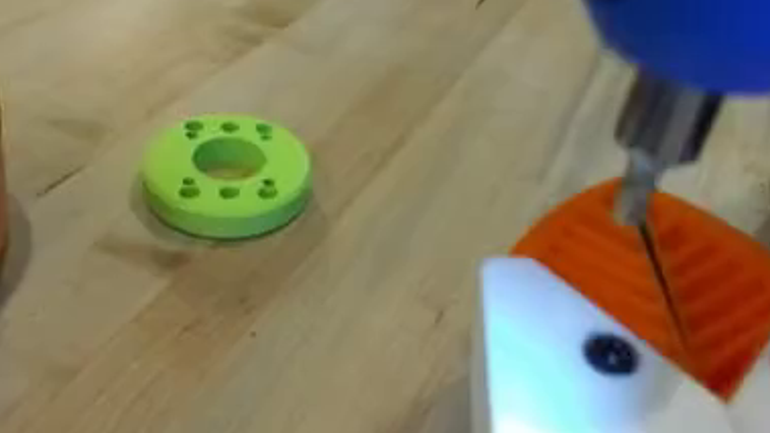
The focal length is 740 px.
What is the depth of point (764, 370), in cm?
11.4
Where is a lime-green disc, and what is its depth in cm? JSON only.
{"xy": [228, 161], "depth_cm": 41.2}
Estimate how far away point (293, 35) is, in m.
0.557
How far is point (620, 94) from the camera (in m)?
0.577
